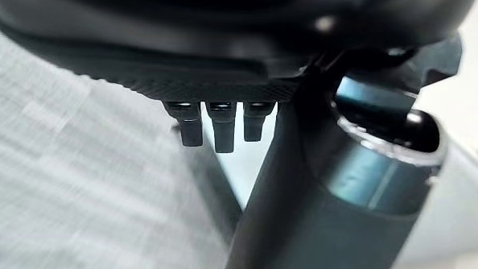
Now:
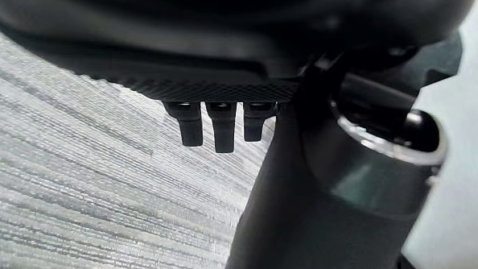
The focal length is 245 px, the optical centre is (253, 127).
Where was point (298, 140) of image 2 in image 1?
on the gripper
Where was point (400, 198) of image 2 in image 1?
on the gripper
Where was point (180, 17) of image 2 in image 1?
on the gripper
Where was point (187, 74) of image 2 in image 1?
on the gripper
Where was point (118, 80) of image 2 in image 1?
on the gripper
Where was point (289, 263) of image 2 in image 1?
on the gripper
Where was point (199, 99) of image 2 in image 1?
on the gripper
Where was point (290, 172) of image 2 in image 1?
on the gripper
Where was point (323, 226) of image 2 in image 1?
on the gripper
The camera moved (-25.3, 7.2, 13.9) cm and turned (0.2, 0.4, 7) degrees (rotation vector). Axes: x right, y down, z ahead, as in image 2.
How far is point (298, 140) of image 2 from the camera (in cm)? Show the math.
Match in image 1: it moves with the camera, so can't triangulate
Depth by eye ≈ 6.0 cm
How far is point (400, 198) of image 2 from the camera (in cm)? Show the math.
Match in image 1: it moves with the camera, so can't triangulate
Depth by eye ≈ 5.2 cm
